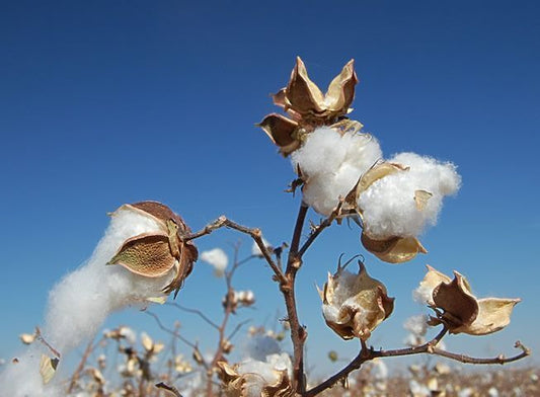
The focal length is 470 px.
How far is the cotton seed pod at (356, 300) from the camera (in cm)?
25.8
